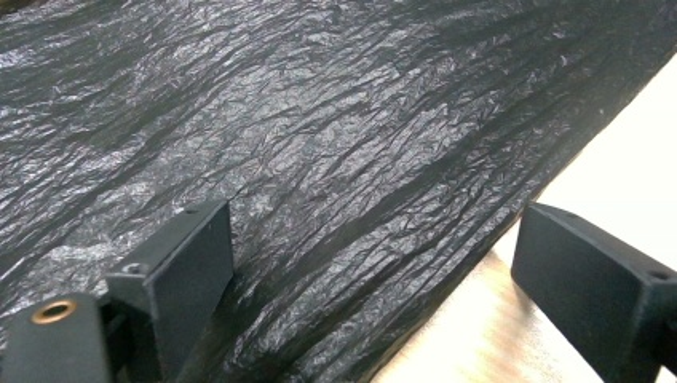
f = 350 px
What distance separates the spot at pixel (570, 249) from the camera? Reply in plain English.
Roughly 0.072 metres.
Camera-to-spot at pixel (213, 104) range? Reply in plain English.
0.143 metres from the camera.
quick check: the spot at pixel (79, 126) or the spot at pixel (165, 316) closer to cam? Reply in plain English.
The spot at pixel (165, 316), by the look of it.
What distance separates the spot at pixel (69, 185) from the camera? Reply in plain English.
Maybe 0.123 metres.
What is the depth value of the spot at pixel (348, 179)? Reply in plain English.
Depth: 0.128 metres.
Quick one: depth of the spot at pixel (285, 273)? Reply in plain English.
The spot at pixel (285, 273) sits about 0.114 metres away.
